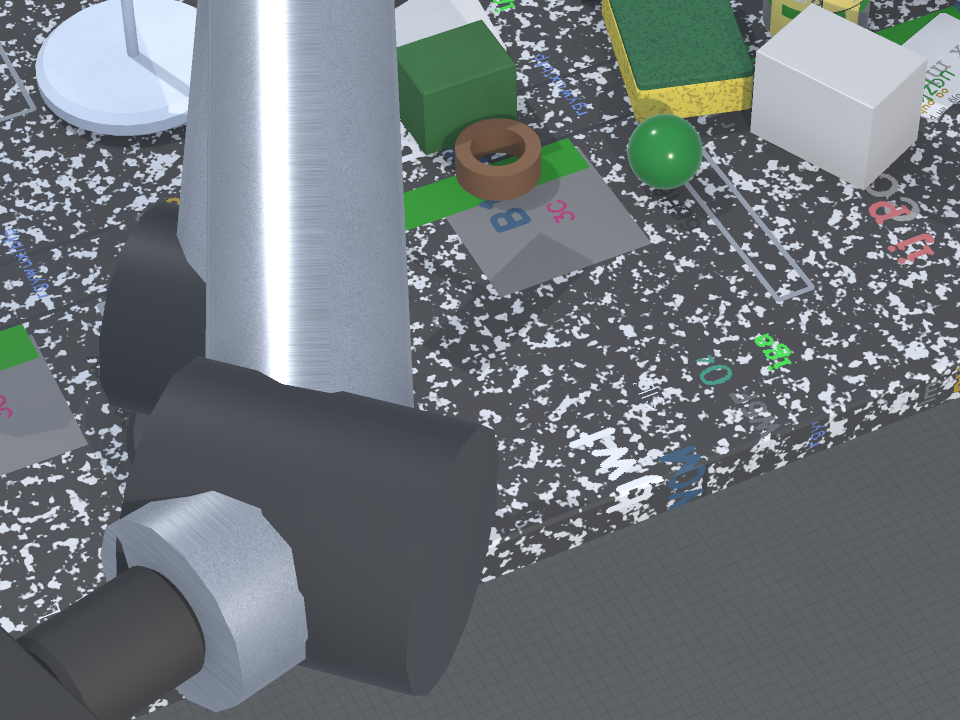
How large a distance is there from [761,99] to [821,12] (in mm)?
61

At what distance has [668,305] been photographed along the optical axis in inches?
58.72

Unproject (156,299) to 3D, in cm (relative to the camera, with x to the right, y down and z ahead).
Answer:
(-15.5, -2.9, 129.5)

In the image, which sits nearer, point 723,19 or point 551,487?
point 551,487

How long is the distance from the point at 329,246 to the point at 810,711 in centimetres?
111.9

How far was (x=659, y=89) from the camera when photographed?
62.06 inches

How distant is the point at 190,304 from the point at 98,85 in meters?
0.347

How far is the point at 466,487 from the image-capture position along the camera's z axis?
3.341 feet

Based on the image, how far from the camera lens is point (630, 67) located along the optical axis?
5.220 feet

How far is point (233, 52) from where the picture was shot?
1.146 metres

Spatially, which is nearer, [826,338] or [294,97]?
[294,97]

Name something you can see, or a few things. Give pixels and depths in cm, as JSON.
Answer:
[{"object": "ball", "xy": [665, 151], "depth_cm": 152.4}]

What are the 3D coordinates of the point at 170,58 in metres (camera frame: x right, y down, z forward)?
(-0.184, -0.180, 1.615)

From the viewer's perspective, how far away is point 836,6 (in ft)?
5.258

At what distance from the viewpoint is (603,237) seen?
5.017 feet

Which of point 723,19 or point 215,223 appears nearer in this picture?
point 215,223

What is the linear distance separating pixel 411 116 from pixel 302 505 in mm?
622

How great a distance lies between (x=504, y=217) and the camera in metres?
1.542
